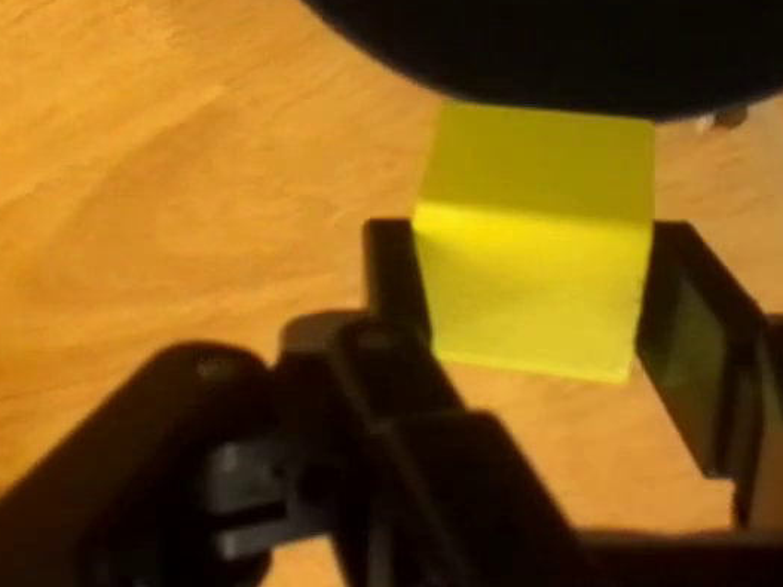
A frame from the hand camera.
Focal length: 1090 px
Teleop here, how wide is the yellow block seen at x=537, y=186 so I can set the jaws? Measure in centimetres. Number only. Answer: 3.4
